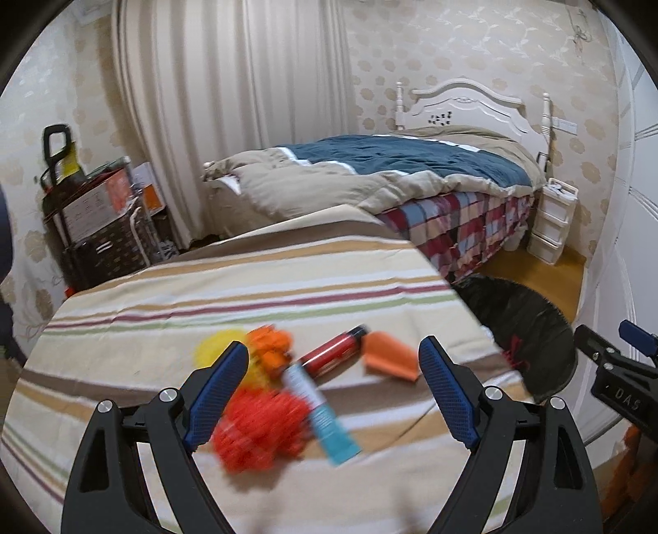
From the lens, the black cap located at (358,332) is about 233 millimetres away.
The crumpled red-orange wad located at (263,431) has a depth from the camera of 133 millimetres.
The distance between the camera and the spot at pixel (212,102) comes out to 1409 millimetres.
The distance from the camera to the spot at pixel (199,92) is 1301 millimetres.
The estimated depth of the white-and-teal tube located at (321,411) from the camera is 179 millimetres.
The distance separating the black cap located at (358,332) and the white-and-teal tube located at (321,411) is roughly 83 millimetres.
